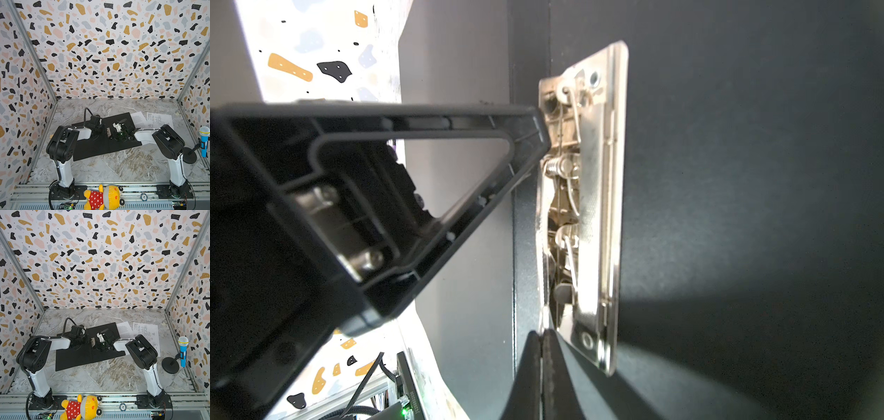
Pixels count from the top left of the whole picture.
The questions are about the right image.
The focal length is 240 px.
Please find the distance between the metal clip at (590, 203) and the gripper's fingertips.
A. 0.056 m
B. 0.032 m
C. 0.018 m
D. 0.010 m
A.
